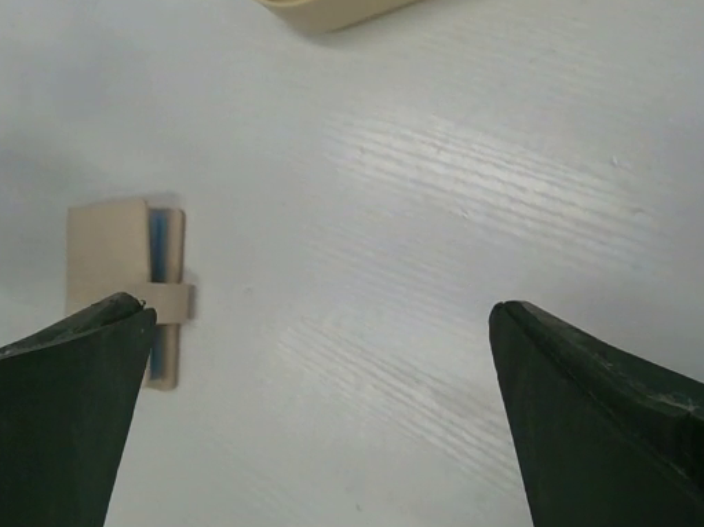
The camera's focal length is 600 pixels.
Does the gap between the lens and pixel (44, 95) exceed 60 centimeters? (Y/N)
N

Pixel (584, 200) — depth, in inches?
Approximately 10.4 inches.

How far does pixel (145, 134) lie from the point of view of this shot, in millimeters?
I'd estimate 351 millimeters.

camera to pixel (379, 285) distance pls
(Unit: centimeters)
I'd say 29.7 centimeters.

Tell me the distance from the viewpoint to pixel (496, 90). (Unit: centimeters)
Approximately 27.8 centimeters.

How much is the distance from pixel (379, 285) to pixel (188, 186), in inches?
approx 5.1 inches

